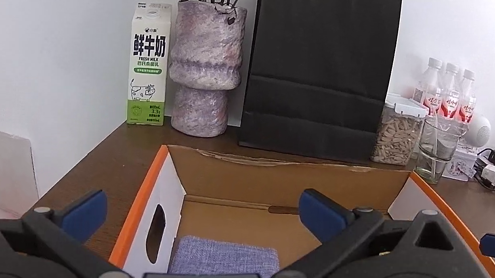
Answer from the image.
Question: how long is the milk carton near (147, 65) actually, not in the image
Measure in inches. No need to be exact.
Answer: 9in

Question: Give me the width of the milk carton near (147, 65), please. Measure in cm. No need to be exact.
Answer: 7cm

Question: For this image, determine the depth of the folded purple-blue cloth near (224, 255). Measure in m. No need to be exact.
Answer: 0.26m

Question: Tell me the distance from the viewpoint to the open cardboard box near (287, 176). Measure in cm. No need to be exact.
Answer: 34cm

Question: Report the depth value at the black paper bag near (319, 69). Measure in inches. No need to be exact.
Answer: 19in

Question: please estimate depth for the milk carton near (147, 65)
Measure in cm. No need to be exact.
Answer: 55cm

